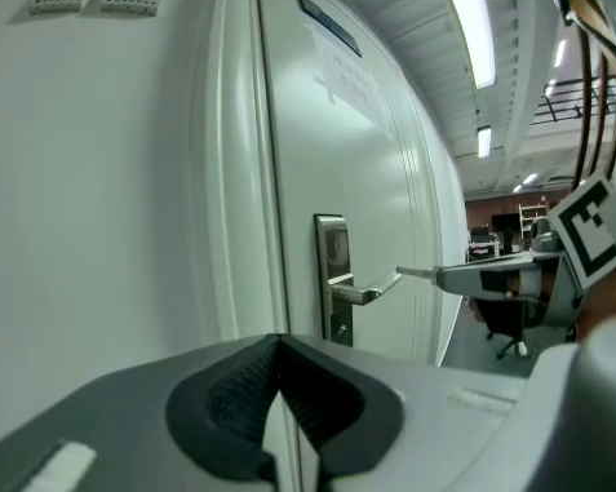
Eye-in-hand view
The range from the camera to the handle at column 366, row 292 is 27.1 centimeters.
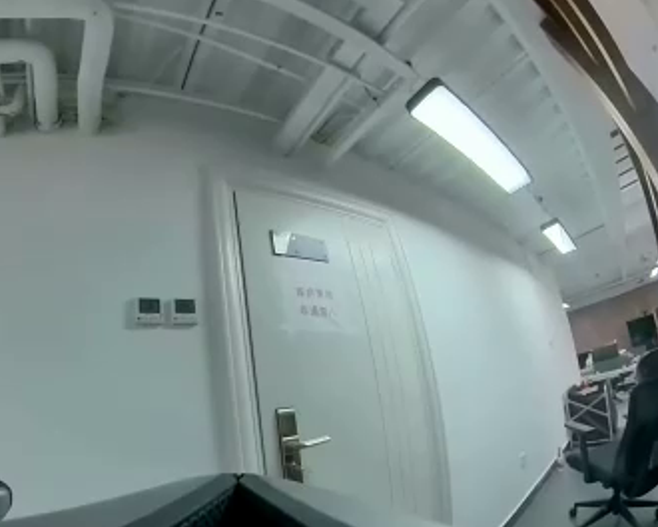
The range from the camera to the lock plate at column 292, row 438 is 84.9 centimeters.
